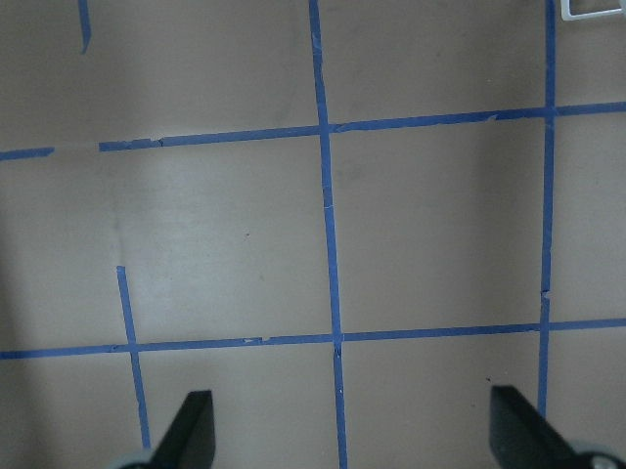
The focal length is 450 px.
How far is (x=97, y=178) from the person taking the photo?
0.512 meters

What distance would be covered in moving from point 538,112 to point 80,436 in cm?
66.7

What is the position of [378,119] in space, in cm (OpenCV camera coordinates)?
(6.7, -12.3, 48.7)

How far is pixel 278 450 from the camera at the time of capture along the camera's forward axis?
0.571 m

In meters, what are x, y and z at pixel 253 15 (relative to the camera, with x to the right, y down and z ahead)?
(-0.063, -0.228, 0.471)

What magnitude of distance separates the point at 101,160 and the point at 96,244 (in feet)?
0.320

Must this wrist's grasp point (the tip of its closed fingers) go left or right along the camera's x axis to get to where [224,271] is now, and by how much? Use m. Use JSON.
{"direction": "left", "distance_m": 0.117}

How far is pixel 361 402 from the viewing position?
55.2 centimetres

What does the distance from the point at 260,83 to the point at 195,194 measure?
0.142 m

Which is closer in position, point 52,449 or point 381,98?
point 381,98

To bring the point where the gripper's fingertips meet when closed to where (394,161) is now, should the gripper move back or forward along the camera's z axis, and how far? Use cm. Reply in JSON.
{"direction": "forward", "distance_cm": 33.5}

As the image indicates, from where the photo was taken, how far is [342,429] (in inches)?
22.08

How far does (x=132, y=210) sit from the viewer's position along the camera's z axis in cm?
51.7

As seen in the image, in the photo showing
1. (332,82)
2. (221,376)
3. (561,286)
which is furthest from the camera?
(221,376)

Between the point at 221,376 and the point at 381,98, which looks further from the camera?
the point at 221,376

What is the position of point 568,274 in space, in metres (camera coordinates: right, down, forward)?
(0.285, 0.044, 0.511)

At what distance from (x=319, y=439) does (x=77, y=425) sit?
1.008 ft

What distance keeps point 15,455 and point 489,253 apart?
65.1cm

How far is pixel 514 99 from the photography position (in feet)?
1.564

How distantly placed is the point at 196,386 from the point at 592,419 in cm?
48.1

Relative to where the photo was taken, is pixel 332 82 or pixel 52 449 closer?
pixel 332 82

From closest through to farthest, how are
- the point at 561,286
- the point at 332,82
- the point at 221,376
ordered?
the point at 332,82
the point at 561,286
the point at 221,376

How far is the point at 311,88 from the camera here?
0.483m

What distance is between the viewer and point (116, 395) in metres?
0.564

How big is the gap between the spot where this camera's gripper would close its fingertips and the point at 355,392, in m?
0.414

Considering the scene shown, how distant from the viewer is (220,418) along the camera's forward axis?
0.565 metres

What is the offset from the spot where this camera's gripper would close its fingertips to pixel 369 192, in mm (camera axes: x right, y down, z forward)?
(48, -104, 342)
